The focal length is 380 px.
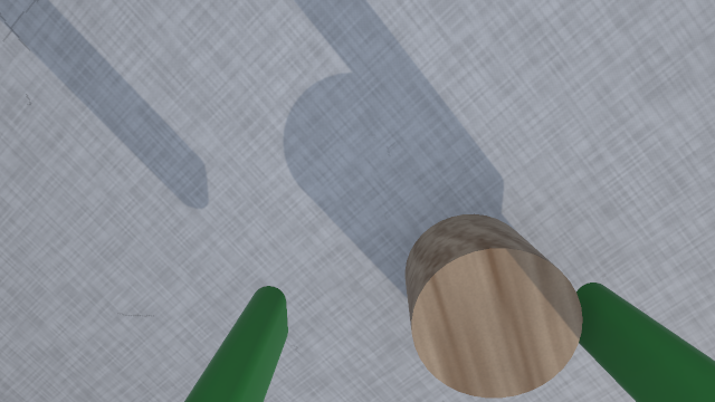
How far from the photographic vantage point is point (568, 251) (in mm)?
133

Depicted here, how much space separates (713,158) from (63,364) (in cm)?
25.6

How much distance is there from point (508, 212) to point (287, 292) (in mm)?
86

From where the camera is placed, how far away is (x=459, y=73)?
0.122m

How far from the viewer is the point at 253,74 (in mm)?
126

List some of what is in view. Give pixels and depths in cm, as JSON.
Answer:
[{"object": "cylinder", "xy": [488, 308], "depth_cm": 10.2}]

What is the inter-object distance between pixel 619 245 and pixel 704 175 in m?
0.034

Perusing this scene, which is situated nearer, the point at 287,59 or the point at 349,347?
the point at 287,59

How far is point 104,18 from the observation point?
0.125m

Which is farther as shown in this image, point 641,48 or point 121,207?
point 121,207

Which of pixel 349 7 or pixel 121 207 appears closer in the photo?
pixel 349 7

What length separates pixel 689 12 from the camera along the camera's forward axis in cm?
11.3

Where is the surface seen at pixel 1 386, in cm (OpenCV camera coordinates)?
(-15.4, 8.1, 16.3)

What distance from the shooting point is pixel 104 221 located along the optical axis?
0.467 feet

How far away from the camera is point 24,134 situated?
137 millimetres

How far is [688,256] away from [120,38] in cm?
20.8

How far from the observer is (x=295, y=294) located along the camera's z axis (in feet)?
0.471

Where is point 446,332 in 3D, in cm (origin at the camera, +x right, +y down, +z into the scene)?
(2.5, 3.7, 10.5)
